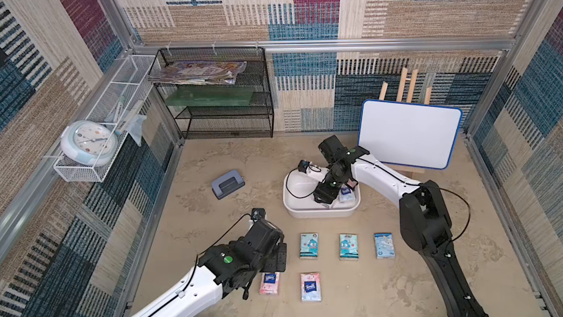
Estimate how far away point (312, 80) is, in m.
1.088
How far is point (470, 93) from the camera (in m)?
1.141
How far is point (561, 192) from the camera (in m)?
0.822
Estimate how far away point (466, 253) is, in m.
0.922
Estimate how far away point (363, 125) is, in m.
0.984
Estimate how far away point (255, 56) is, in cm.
96.6
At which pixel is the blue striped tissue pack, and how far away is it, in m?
(384, 246), 0.904 m
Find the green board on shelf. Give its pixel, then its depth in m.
(179, 95), 1.031 m
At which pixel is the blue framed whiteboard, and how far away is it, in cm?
(422, 134), 94.9 cm
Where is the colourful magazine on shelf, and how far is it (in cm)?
(210, 72), 87.2 cm
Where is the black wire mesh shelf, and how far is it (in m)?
(218, 92), 1.085 m
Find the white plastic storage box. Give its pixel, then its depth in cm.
(300, 201), 101.6 cm
